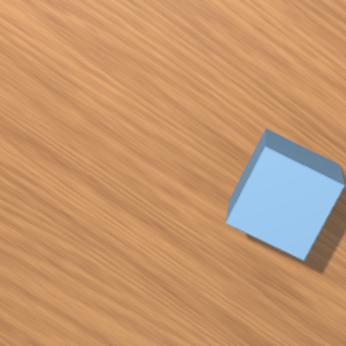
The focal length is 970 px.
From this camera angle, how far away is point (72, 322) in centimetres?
34.5

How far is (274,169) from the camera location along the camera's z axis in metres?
0.296

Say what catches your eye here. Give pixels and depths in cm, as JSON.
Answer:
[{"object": "cube", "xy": [284, 194], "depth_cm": 29.8}]

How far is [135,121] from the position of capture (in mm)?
325

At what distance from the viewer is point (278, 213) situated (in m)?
0.299

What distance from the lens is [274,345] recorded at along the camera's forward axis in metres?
0.340
